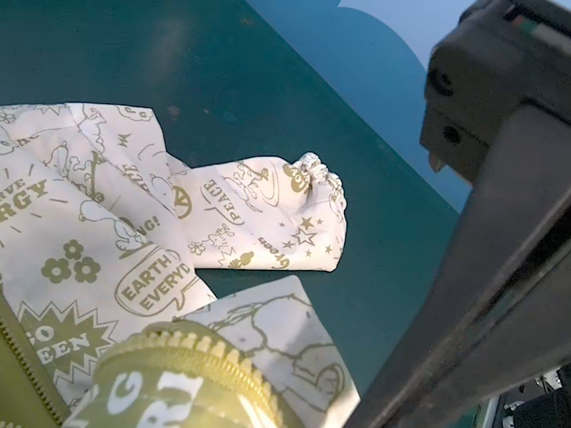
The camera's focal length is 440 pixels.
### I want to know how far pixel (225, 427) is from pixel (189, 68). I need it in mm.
~475 mm

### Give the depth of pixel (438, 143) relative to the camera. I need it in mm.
~122 mm

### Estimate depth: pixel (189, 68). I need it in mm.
~508 mm

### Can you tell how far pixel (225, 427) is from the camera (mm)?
~84 mm

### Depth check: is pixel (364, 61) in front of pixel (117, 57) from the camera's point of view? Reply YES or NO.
NO

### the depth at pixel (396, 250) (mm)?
~510 mm

